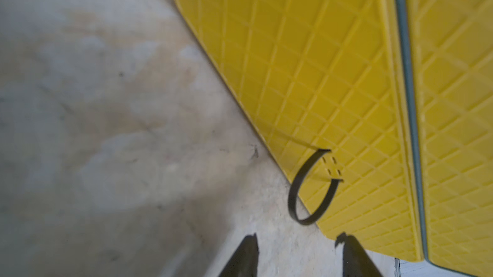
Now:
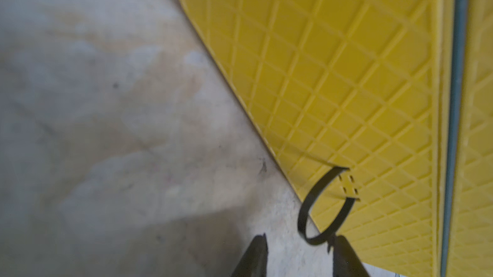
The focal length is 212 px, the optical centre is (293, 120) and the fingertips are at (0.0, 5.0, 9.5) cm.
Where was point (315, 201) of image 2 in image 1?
[302, 182]
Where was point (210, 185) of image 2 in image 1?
[205, 165]
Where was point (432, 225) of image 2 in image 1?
[408, 201]
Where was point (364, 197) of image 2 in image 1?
[347, 178]
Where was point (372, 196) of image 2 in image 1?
[353, 176]
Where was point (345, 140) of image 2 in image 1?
[324, 123]
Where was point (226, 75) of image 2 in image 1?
[218, 67]
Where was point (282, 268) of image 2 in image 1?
[275, 247]
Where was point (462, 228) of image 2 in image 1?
[434, 202]
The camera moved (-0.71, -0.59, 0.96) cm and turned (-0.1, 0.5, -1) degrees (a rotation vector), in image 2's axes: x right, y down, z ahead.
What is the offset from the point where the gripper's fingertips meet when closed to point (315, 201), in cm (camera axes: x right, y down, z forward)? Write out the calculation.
Match in image 1: (302, 182)
Lens distortion: small
Without the rotation = (302, 182) rotated by (0.1, -0.5, 1) degrees = (299, 182)
Parallax in y = 182 - 201 = -19 px
Pixels from centre = 182 - 120 = 62 px
Depth = (focal length × move down - pixels from centre × move ahead) / parallax = (212 × (-0.59) - 62 × 0.96) / (-19) = (-125.08 - 59.52) / (-19) = -184.6 / (-19) = 9.7 cm
Right of the camera ≈ 1.0 cm
Down from the camera ≈ 3.4 cm
Offset = (right, down, depth) - fingertips = (1.0, 3.4, 9.7) - (0.0, 5.0, 9.5) = (1.0, -1.6, 0.2) cm
Between the fingers? maybe
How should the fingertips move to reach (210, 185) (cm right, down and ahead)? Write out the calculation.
Match in image 1: (205, 165)
Lens distortion: small
Without the rotation = (205, 165) rotated by (0.1, -0.5, 1) degrees = (202, 163)
Parallax in y = 163 - 185 = -22 px
Pixels from centre = 163 - 120 = 43 px
Depth = (focal length × move down - pixels from centre × move ahead) / parallax = (212 × (-0.59) - 43 × 0.96) / (-22) = (-125.08 - 41.28) / (-22) = -166.36 / (-22) = 7.6 cm
Right of the camera = (x - centre x) × depth / focal length = (210 - 293) × 7.6 / 212 = -3.0 cm
Down from the camera = (y - centre y) × depth / focal length = (185 - 120) × 7.6 / 212 = 2.3 cm
Offset = (right, down, depth) - fingertips = (-3.0, 2.3, 7.6) - (0.0, 5.0, 9.5) = (-3.0, -2.7, -1.9) cm
Between the fingers? no
